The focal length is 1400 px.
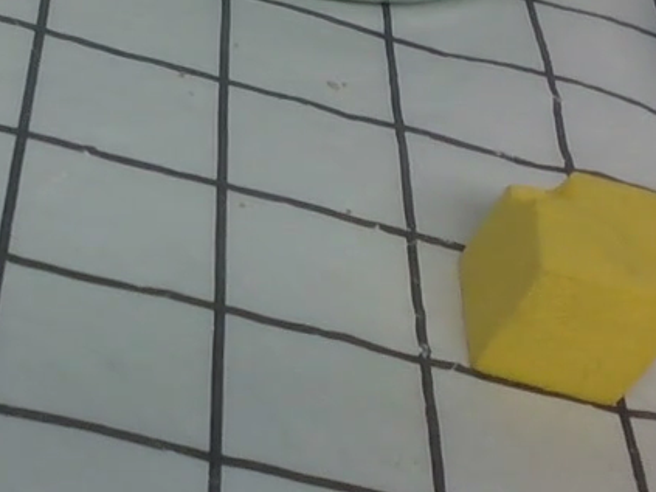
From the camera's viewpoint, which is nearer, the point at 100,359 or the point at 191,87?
the point at 100,359

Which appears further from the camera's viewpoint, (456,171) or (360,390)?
(456,171)

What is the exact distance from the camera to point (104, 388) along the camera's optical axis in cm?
25.8

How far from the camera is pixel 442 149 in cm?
36.5

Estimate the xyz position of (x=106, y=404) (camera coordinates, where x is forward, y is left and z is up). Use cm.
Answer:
(25.5, 4.1, -2.9)

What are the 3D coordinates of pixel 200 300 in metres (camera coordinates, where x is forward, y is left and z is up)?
(0.287, 0.026, -0.011)

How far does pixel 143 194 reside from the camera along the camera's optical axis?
304 mm

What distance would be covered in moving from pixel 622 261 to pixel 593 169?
3.46 inches

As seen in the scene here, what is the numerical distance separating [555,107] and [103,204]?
152 millimetres

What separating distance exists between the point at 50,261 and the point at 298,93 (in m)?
0.102

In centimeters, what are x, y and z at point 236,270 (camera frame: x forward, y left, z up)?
(29.9, 1.9, -0.5)

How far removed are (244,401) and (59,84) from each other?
0.094 metres

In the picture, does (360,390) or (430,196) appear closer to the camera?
(360,390)

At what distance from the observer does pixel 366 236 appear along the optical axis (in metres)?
0.326

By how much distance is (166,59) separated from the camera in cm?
34.3

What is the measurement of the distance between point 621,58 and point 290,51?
4.47 inches

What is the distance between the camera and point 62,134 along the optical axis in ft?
1.006

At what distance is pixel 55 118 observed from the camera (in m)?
0.310

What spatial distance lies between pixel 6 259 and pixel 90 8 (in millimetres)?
97

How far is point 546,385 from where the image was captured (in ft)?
1.026

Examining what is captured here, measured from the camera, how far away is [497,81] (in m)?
0.397
